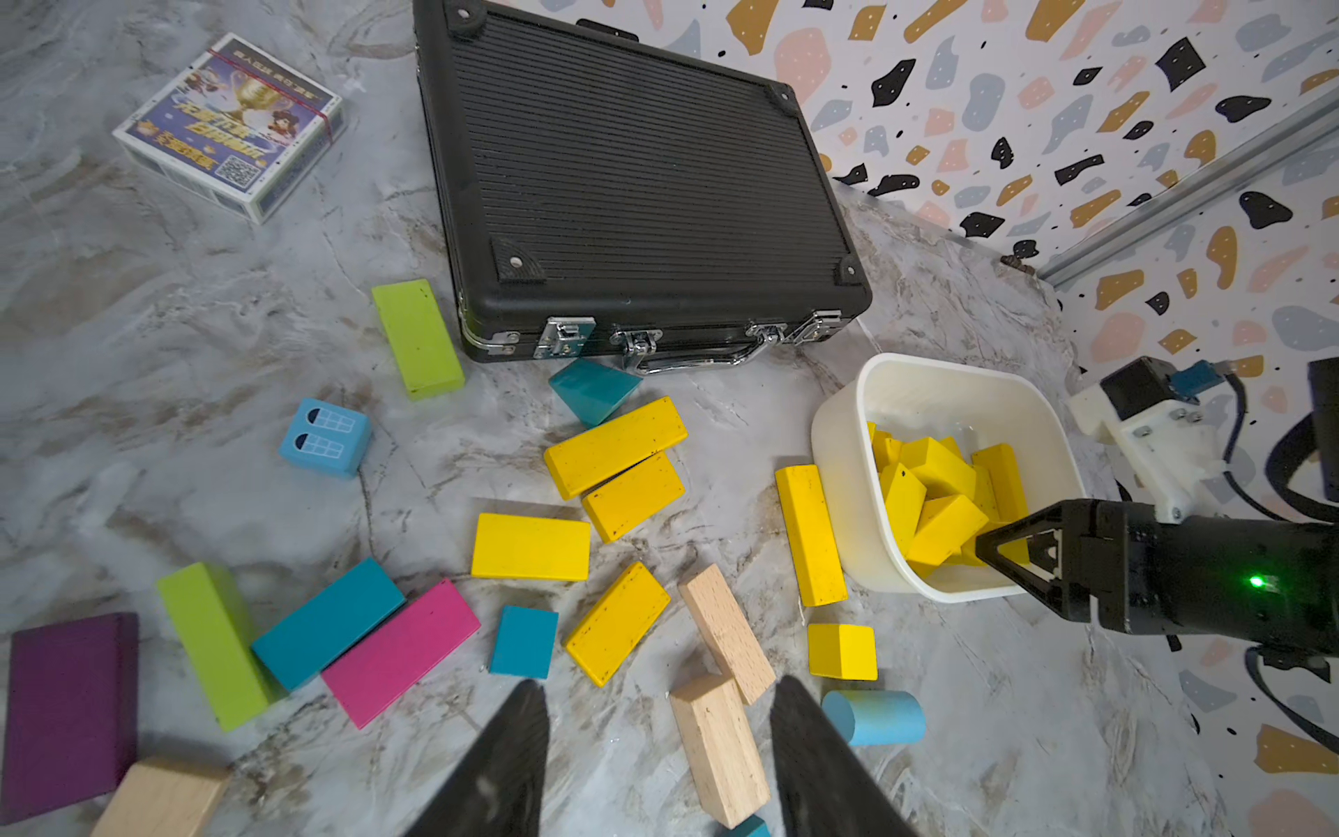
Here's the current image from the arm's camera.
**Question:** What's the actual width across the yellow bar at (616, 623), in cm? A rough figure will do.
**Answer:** About 3 centimetres

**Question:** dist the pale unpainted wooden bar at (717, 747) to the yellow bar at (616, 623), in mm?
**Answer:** About 77 millimetres

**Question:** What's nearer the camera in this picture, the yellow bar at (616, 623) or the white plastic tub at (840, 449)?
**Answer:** The yellow bar

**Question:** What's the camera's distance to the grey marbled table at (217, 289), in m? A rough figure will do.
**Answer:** About 0.24 metres

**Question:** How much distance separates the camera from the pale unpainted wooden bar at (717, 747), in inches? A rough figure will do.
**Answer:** About 10 inches

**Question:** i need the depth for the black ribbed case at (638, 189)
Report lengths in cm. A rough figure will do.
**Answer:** About 29 centimetres

